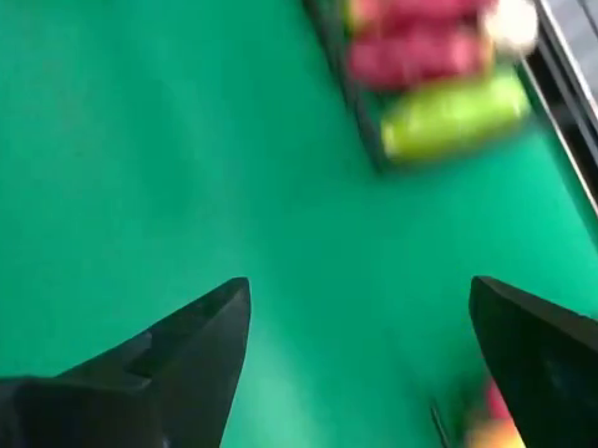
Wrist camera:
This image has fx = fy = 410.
Is distance camera to pixel [566, 380] smaller than 0.05 meters?
no

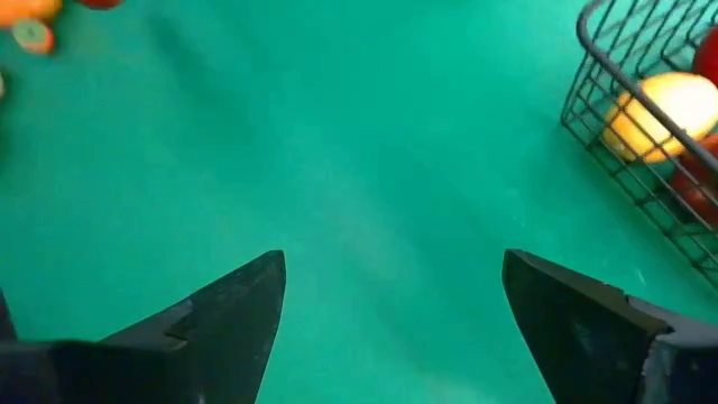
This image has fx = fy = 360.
Is distance camera to pixel [214, 89] smaller than 0.59 meters?
yes

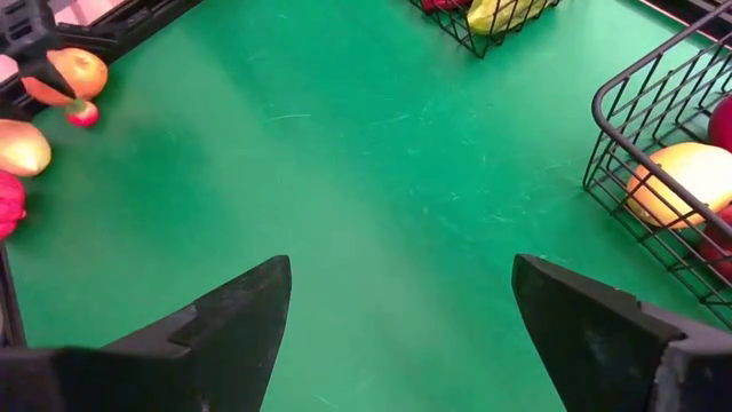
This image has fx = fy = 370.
Is distance camera to pixel [681, 371] smaller than 0.03 meters?
no

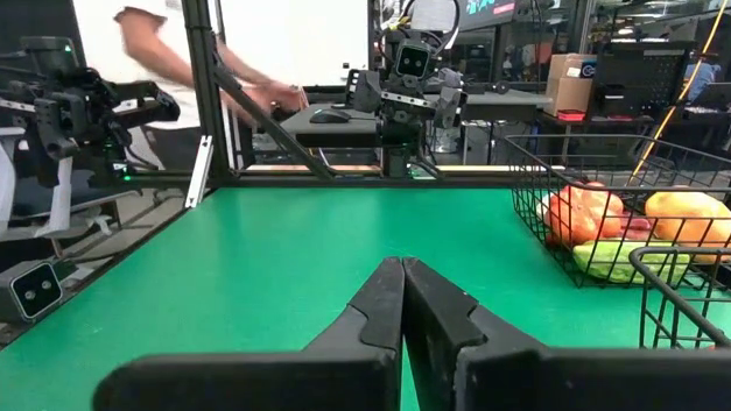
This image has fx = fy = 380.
Is distance camera to pixel [603, 399] smaller than 0.018 meters?
no

